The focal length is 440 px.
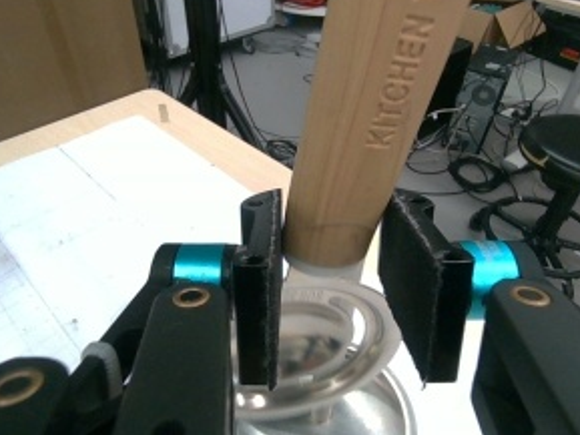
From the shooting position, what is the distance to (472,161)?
1669 millimetres

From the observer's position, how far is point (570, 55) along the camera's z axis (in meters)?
2.362

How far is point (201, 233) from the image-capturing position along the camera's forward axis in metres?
0.494

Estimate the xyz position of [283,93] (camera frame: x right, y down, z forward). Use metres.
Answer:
(-0.030, -0.621, 2.165)

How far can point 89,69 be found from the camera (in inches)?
74.65

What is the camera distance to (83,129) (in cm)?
67.3

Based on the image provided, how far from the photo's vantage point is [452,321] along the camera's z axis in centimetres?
7.6

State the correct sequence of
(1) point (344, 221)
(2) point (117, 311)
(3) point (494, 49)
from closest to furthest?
(1) point (344, 221) < (2) point (117, 311) < (3) point (494, 49)

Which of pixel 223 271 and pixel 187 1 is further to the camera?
pixel 187 1

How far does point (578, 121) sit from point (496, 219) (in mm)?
458

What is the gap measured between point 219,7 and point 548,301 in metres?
1.524

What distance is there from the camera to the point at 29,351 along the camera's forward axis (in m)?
0.382

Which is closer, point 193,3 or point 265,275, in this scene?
point 265,275

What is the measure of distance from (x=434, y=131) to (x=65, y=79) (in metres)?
1.569

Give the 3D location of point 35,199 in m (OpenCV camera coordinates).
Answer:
(-0.314, -0.022, 0.532)

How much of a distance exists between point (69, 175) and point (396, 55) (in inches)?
22.98

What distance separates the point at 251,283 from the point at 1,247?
1.664ft

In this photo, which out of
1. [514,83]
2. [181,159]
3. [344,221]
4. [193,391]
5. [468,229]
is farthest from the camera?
[514,83]

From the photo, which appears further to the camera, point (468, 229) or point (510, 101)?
point (510, 101)

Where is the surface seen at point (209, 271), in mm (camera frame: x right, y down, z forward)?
(-14, 10, 78)

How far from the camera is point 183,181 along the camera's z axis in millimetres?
564

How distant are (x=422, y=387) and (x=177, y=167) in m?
0.402

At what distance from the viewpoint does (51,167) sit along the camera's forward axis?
22.98 inches
